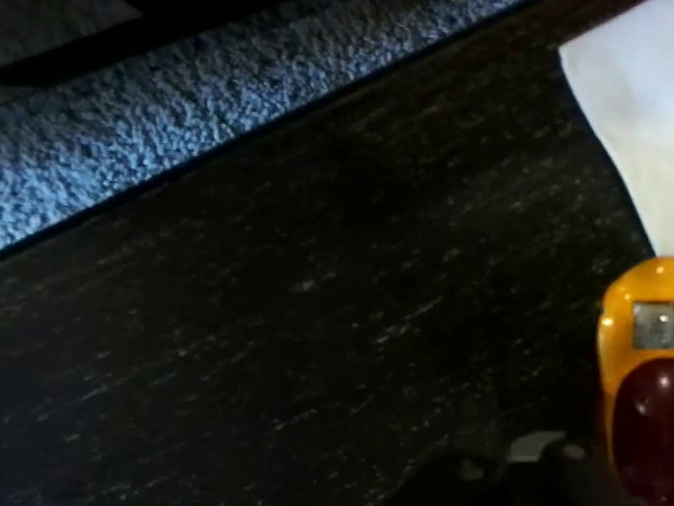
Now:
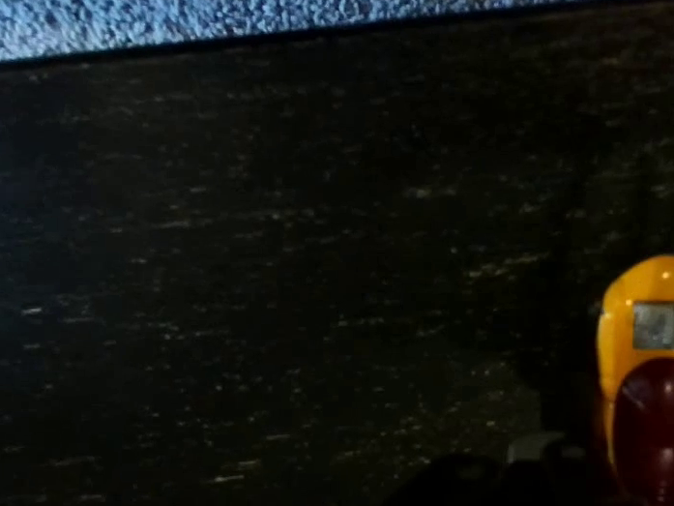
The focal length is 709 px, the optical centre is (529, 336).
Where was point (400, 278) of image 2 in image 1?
[316, 367]
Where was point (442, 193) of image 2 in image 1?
[325, 279]
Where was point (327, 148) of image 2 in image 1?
[207, 276]
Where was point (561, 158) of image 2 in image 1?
[419, 209]
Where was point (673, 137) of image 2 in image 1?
[511, 156]
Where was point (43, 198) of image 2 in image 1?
out of view
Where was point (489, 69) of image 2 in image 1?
[326, 155]
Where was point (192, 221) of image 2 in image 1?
[109, 385]
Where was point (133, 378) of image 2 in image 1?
out of view
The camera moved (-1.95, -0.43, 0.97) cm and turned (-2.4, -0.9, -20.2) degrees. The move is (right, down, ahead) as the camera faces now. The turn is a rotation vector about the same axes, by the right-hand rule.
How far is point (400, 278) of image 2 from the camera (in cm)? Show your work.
Match in image 1: (316, 367)
Lens distortion: small
With the camera's turn undone = (316, 367) rotated by (2.4, 0.9, 20.2) degrees = (335, 265)
Disparity in x = 335 - 400 = -65 px
Pixels from centre = 335 - 529 = -194 px
Depth = (focal length * move right - pixels from centre * move ahead) / disparity = (709 * (-1.95) - (-194) * 0.97) / (-65) = (-1382.55 - (-188.18)) / (-65) = -1194.37 / (-65) = 18.4 cm
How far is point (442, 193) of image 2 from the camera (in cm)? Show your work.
Match in image 1: (325, 279)
Lens distortion: small
With the camera's turn undone = (325, 279) rotated by (2.4, 0.9, 20.2) degrees = (373, 185)
Disparity in x = 373 - 442 = -69 px
Pixels from centre = 373 - 529 = -156 px
Depth = (focal length * move right - pixels from centre * move ahead) / disparity = (709 * (-1.95) - (-156) * 0.97) / (-69) = (-1382.55 - (-151.32)) / (-69) = -1231.23 / (-69) = 17.8 cm
